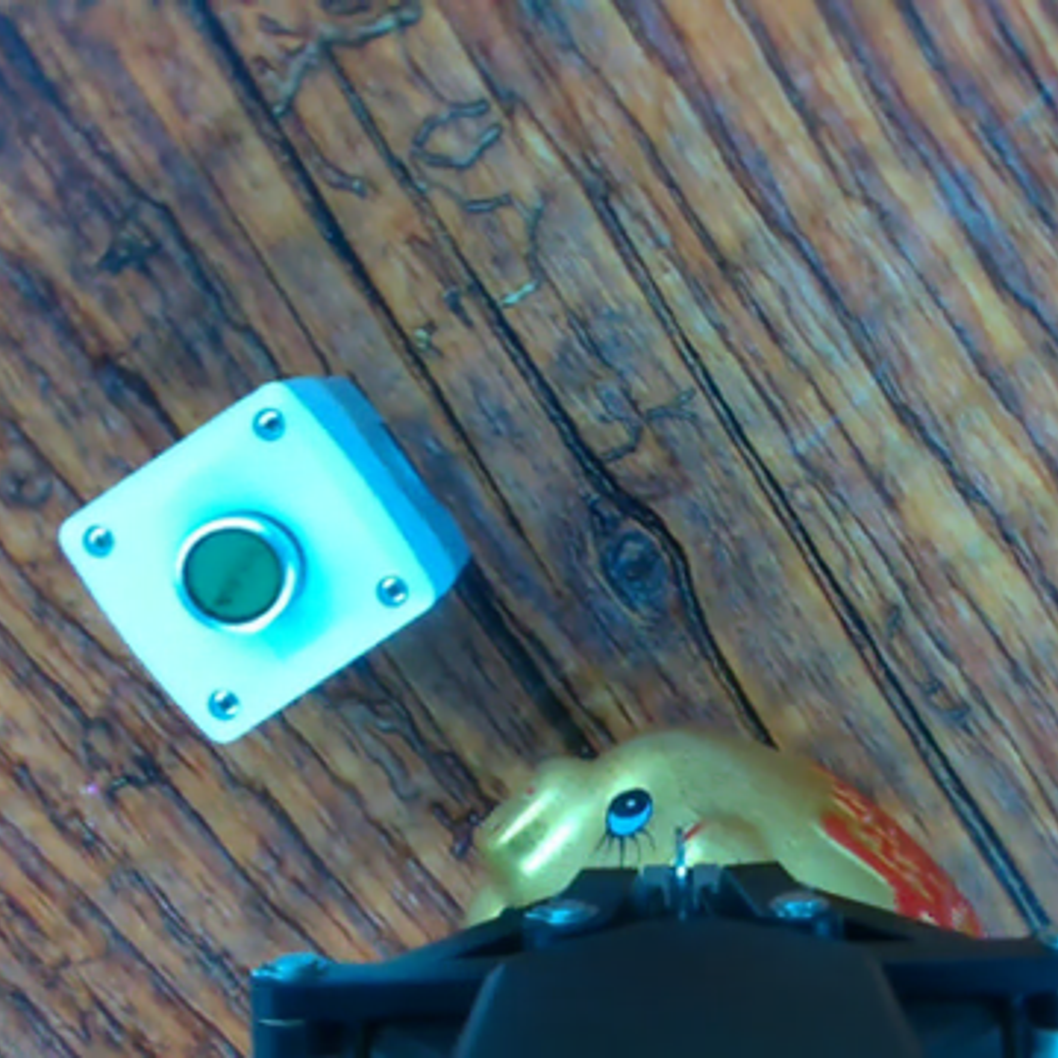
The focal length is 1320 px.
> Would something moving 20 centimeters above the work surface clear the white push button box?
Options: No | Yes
Yes
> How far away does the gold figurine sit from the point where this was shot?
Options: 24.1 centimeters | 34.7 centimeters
34.7 centimeters
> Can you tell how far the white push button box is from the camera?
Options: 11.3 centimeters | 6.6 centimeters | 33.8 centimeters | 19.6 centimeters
33.8 centimeters
